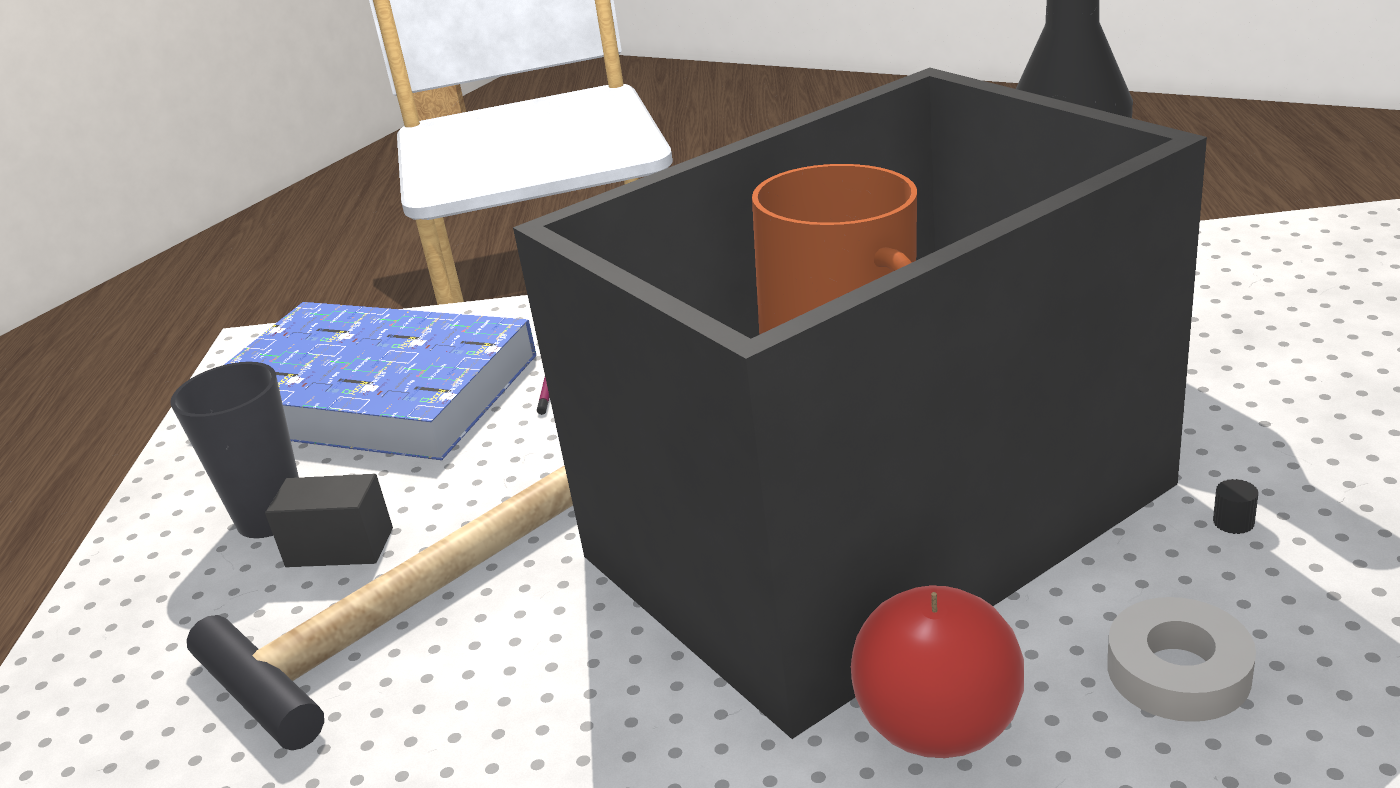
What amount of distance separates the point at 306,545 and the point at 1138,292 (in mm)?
513

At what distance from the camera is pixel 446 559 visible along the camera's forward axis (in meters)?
0.770

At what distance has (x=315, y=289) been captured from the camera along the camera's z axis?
290.8 centimetres

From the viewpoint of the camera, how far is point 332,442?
0.936m

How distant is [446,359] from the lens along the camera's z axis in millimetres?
958

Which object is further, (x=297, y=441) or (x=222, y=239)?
(x=222, y=239)

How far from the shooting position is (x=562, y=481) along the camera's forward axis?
82.0cm

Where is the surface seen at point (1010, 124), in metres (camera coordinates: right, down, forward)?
(0.181, -0.157, 0.757)

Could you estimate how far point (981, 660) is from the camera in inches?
23.00

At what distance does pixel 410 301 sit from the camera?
9.168 feet

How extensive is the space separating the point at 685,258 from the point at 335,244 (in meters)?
2.548

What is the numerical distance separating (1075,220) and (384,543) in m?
0.466

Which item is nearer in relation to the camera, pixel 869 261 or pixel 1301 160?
pixel 869 261

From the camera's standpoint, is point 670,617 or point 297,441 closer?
point 670,617

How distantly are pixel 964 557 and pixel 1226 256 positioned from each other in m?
0.476

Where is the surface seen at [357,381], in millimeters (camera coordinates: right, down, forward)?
(-250, -9, 946)

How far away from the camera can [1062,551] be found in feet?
2.393
